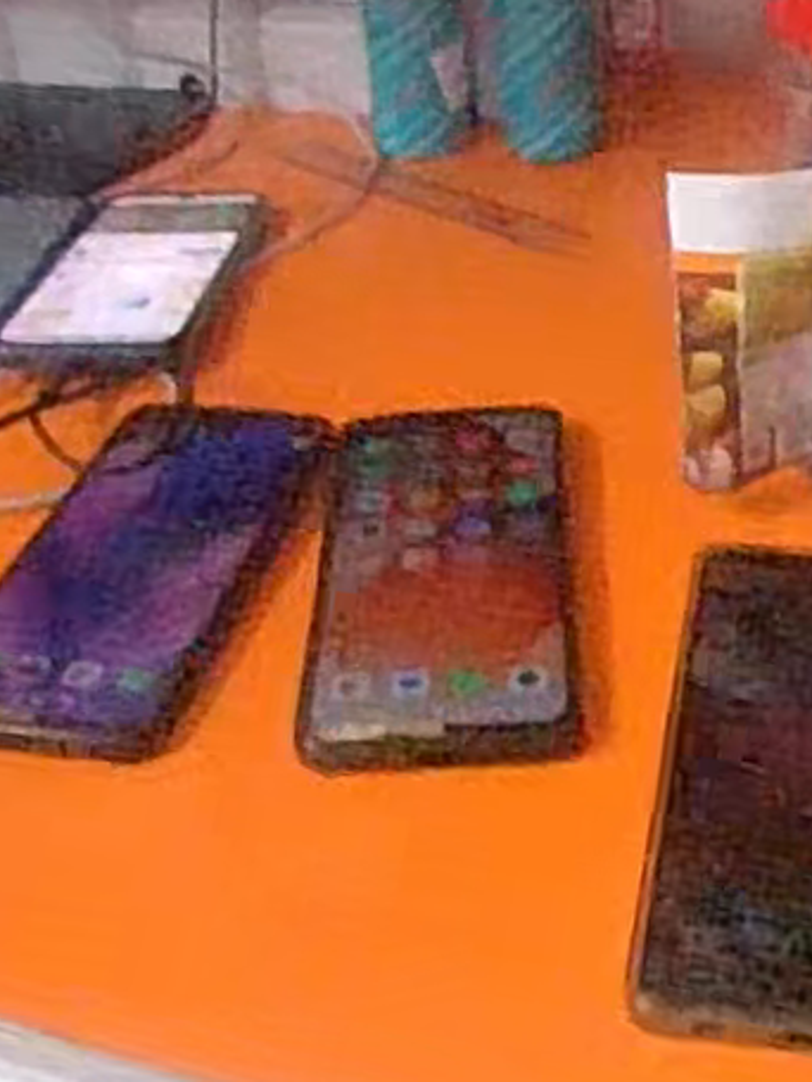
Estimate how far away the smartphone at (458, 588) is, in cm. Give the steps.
Opposite edges: (439, 410), (439, 768)
Real span across the view ≈ 11.1 cm
Span in the image = 768 - 410 = 358 px
Focal length ≈ 1590 px
Distance = focal length × real span / span in the image = 1590 × 11.1 / 358 = 49.3 cm
